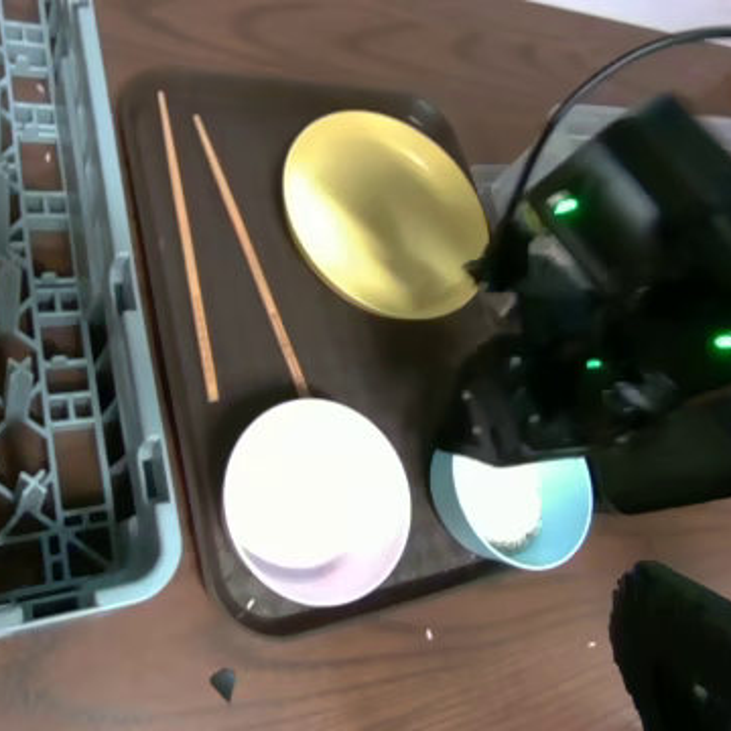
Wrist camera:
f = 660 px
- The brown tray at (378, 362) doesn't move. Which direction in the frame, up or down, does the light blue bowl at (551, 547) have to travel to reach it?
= up
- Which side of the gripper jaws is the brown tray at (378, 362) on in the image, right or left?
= right
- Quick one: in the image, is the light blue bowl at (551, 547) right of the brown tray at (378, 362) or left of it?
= right
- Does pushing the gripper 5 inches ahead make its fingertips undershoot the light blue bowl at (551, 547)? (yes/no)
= yes
